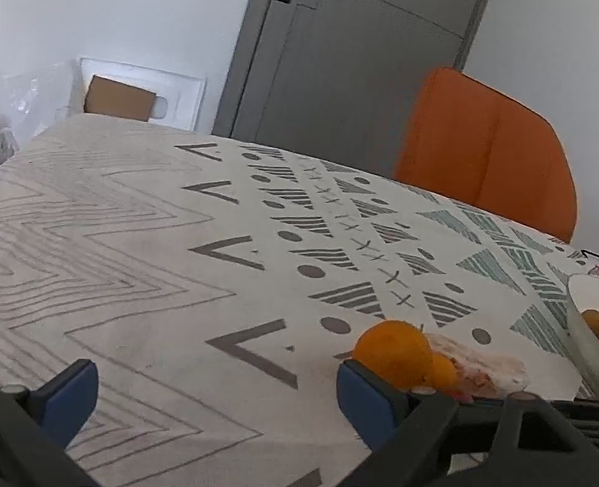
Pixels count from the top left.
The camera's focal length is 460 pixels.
What's the camera's distance to point (384, 108) (feet)? 5.7 feet.
Q: distance between point (352, 56) and point (205, 114) (feet)? 1.9 feet.
How much is the distance from point (164, 109) to point (25, 58) (feet)? 1.8 feet.
depth from camera for point (281, 474)
(in feet) 0.5 feet.
how far is it point (384, 108) to point (281, 474)
(in feet) 5.7 feet.
Estimate the camera's range to point (164, 109). (in feet) 5.1 feet.
